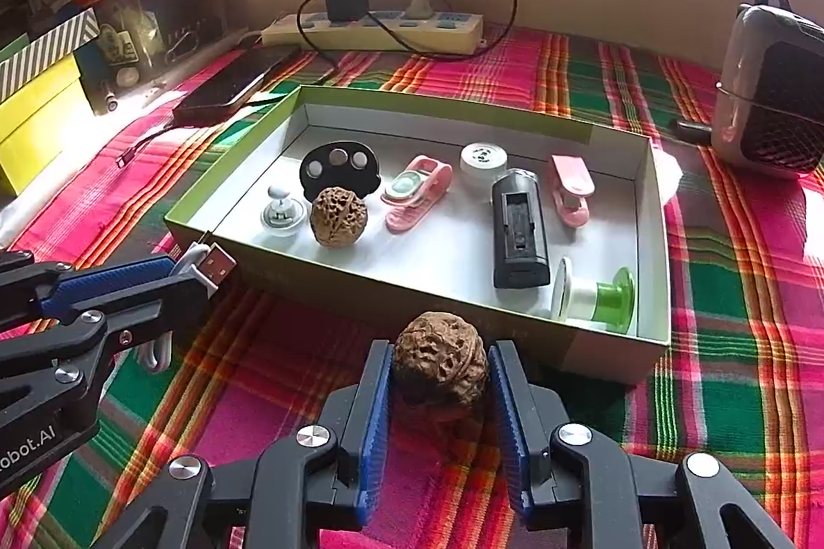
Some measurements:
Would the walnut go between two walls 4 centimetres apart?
yes
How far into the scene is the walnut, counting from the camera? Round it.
approximately 10 centimetres
